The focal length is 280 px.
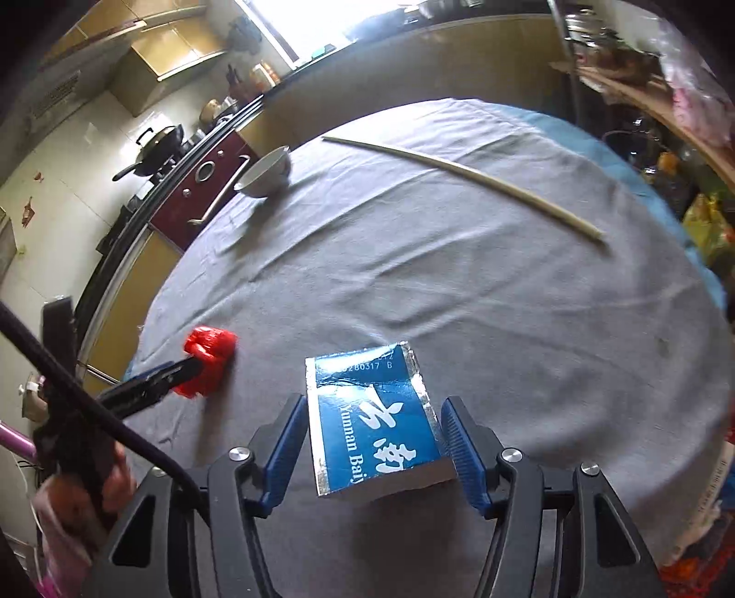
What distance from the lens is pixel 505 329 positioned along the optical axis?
162mm

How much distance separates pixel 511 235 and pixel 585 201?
80 mm

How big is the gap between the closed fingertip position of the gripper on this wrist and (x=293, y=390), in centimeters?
10.8

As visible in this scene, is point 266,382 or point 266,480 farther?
point 266,382

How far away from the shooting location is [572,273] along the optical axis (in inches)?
6.05

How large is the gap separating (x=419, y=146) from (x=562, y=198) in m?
0.208

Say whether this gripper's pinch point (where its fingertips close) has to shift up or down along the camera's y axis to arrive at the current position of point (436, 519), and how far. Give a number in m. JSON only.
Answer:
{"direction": "down", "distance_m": 0.071}

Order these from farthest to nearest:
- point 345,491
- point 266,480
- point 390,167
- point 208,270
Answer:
point 208,270, point 390,167, point 345,491, point 266,480

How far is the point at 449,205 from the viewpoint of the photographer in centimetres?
23.6

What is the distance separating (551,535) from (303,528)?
0.511 feet

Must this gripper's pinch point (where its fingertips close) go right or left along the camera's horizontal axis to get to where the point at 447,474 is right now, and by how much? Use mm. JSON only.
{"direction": "right", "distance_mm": 35}

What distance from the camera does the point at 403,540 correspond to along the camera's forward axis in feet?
0.413

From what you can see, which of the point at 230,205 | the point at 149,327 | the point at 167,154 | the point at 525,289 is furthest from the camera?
the point at 167,154

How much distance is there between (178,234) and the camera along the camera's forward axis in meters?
0.673

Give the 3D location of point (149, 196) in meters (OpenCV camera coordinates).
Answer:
(-0.677, -0.388, 0.595)

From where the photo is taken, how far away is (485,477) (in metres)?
0.069

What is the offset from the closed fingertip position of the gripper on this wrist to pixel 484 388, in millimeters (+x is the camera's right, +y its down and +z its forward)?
(64, 1, 22)

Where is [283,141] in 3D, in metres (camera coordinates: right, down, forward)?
(-0.449, -0.924, 1.167)

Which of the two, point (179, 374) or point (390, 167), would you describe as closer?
point (179, 374)

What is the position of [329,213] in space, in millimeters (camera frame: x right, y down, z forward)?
(-51, -132, 318)

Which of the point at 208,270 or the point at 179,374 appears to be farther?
the point at 208,270

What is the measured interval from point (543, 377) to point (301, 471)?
6.66 inches

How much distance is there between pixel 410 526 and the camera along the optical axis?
0.129m

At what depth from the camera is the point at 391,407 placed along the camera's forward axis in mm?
122

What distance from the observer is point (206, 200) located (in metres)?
0.765

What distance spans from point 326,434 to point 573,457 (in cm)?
12.7

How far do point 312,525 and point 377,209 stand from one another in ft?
0.945
